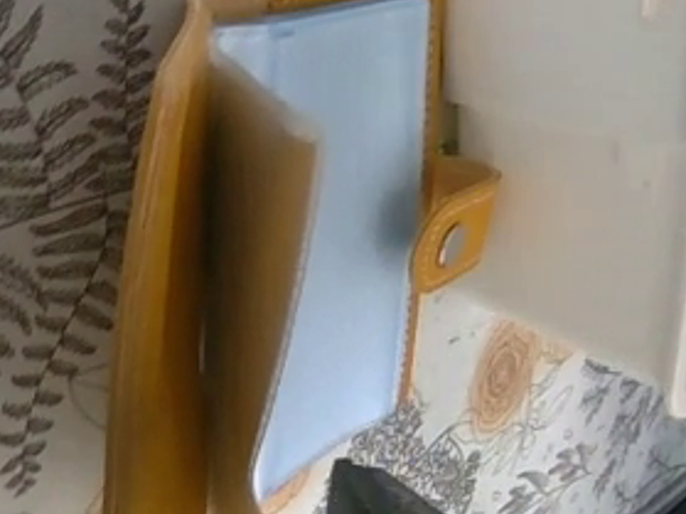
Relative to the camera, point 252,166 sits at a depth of 0.125 m.
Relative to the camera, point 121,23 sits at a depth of 0.170 m.
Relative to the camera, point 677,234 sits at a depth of 0.229 m.
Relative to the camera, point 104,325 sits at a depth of 0.184 m.
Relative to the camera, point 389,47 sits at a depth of 0.213 m.
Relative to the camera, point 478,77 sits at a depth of 0.247 m.
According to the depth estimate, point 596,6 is 0.220 m from the camera.
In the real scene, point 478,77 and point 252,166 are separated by 0.131 m, point to point.
